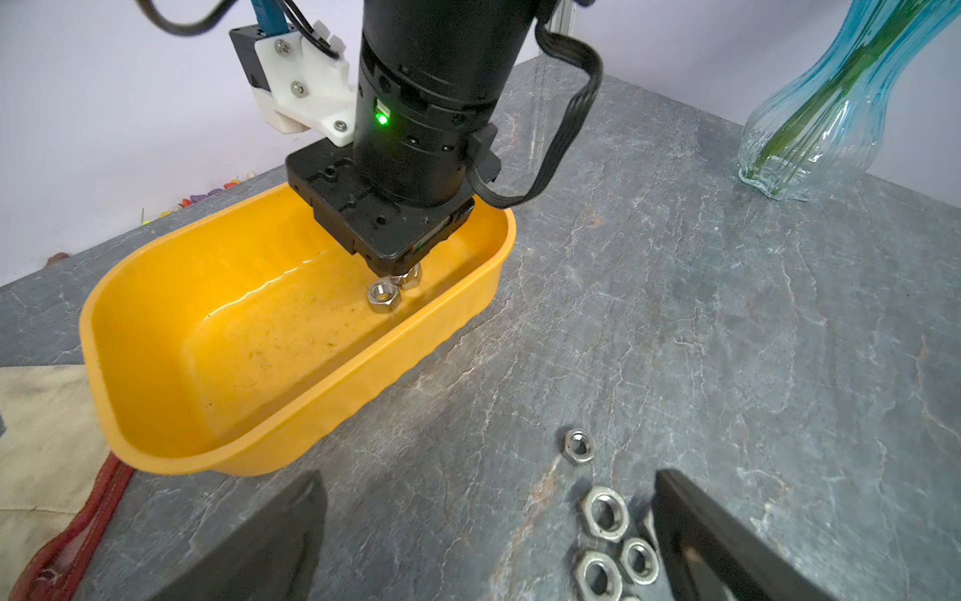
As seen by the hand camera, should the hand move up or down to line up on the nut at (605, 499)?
down
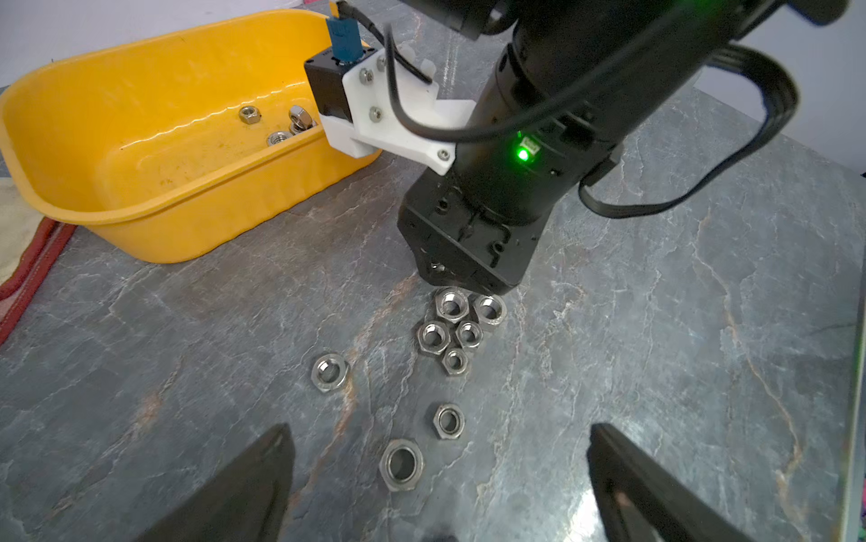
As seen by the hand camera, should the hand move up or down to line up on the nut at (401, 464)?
down
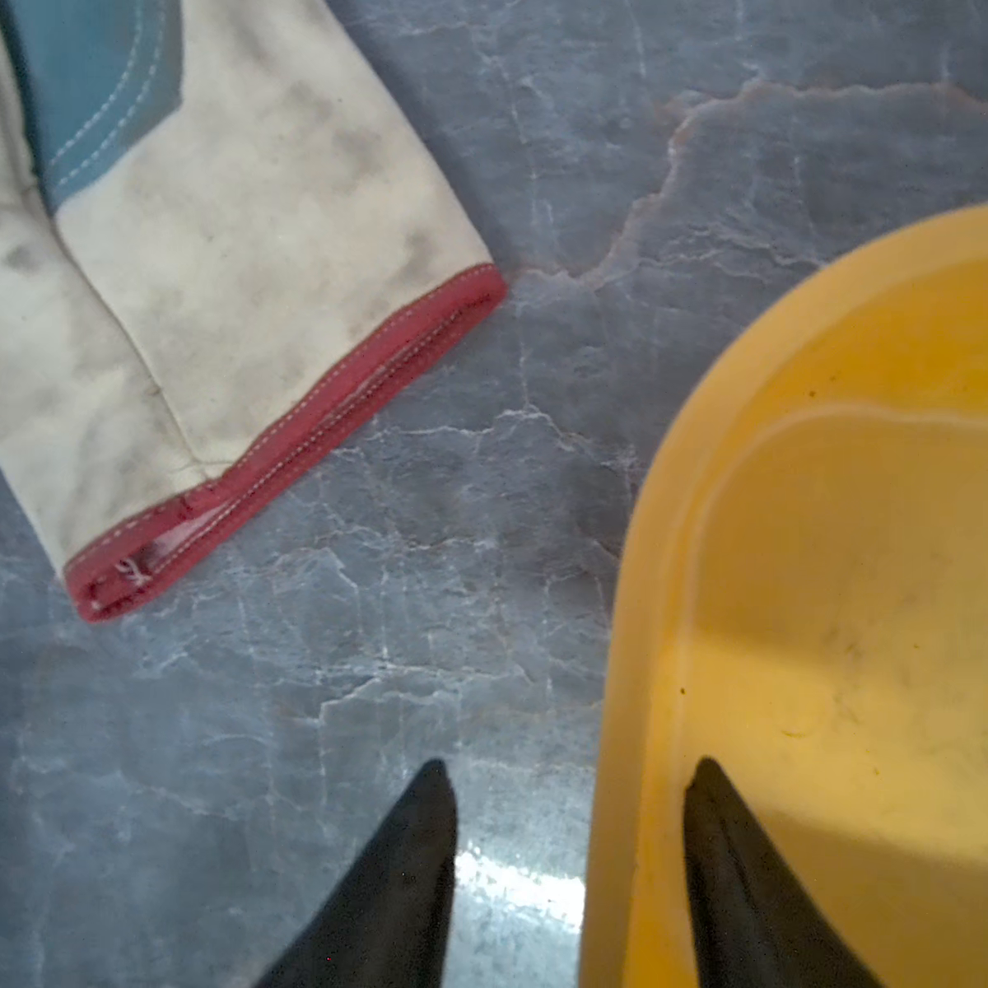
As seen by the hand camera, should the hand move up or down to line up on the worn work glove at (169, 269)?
up
